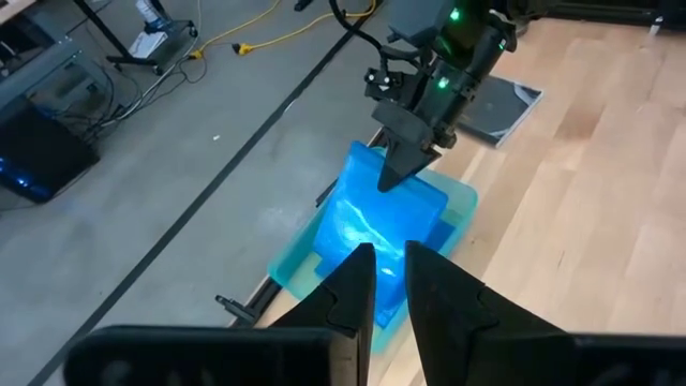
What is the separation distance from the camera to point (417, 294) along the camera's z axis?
0.286 feet

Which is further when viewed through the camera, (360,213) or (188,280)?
(188,280)

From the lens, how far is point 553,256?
45.5cm

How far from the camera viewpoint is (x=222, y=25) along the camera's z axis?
305.3 cm

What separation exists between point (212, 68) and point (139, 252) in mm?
1569

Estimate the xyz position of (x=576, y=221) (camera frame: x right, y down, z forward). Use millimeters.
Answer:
(315, 34, 471)

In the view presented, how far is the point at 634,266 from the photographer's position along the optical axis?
42.4cm

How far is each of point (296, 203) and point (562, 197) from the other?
1401mm

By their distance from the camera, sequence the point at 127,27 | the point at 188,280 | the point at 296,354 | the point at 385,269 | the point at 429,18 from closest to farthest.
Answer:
1. the point at 296,354
2. the point at 429,18
3. the point at 385,269
4. the point at 188,280
5. the point at 127,27

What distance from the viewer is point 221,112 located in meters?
2.373

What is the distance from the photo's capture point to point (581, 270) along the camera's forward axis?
1.432 feet

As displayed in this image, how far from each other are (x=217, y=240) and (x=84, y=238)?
2.966 ft

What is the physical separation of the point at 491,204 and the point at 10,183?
283.9 centimetres

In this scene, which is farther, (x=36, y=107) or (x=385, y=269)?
(x=36, y=107)

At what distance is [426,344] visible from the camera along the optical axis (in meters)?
0.082

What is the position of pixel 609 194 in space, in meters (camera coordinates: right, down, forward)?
(0.368, -0.003, 0.479)

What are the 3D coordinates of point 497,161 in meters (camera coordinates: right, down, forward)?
(0.244, -0.057, 0.556)

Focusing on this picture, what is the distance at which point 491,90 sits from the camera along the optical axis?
25.07 inches

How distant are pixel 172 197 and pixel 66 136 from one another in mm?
993

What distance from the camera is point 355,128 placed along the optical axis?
6.427 feet

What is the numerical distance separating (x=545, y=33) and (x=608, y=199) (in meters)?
0.396

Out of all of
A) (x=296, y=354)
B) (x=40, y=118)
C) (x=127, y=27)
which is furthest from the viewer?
(x=127, y=27)

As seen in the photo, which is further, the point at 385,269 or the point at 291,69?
the point at 291,69
